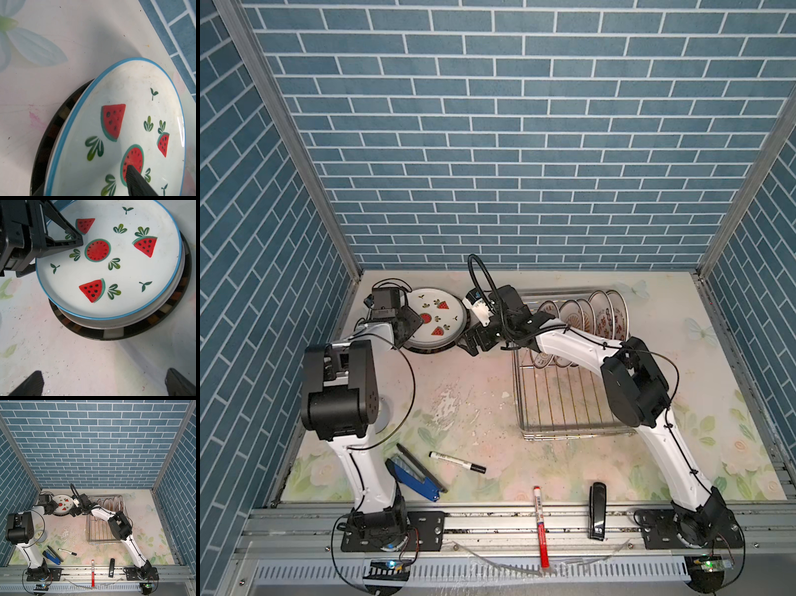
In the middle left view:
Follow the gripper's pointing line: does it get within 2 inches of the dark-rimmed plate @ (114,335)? yes
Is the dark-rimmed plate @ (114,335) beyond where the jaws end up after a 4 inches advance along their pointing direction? no
